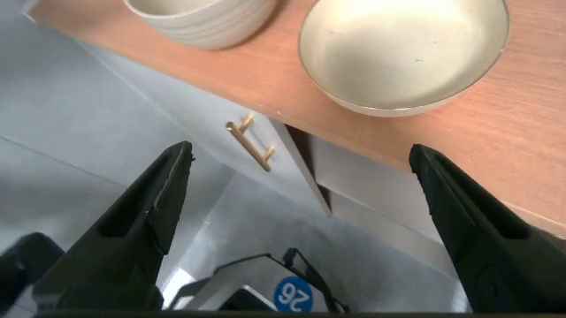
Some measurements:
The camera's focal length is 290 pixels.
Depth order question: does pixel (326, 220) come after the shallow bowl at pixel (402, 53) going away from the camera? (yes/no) Yes.
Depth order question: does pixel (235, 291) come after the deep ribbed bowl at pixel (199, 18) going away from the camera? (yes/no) Yes.
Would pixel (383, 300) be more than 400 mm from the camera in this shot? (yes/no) Yes.
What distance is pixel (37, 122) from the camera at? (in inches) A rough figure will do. About 18 in.
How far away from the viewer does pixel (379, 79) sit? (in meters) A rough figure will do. About 0.23 m.
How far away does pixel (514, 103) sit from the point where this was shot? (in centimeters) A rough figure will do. About 19 cm.
